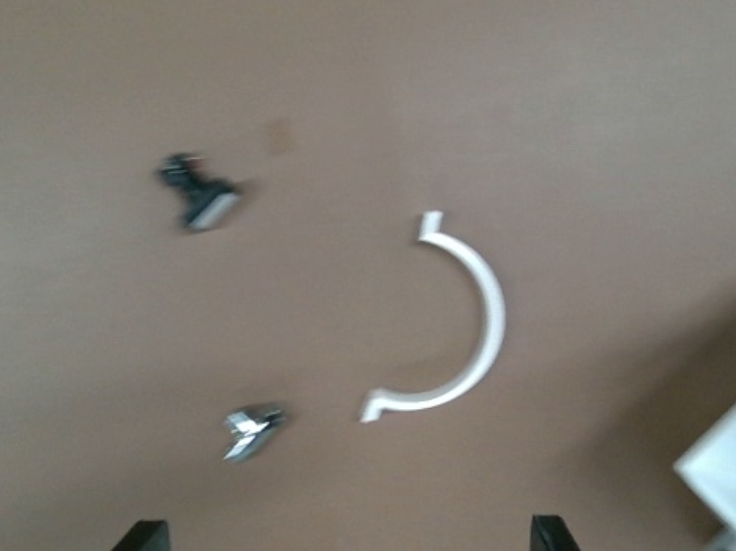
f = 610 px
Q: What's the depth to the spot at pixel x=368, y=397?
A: It's about 21.9 inches away.
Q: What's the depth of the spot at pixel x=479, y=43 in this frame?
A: 21.2 inches.
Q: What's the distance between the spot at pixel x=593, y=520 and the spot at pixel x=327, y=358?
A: Straight line: 11.9 inches.
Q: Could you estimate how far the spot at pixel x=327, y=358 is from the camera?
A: I'd say 21.8 inches.
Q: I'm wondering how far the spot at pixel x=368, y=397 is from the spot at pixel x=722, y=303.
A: Close to 13.6 inches.
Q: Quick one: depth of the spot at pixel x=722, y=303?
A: It's 22.1 inches away.
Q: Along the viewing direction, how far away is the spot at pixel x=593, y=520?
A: About 22.5 inches.
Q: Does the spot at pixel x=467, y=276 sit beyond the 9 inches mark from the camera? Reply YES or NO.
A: YES
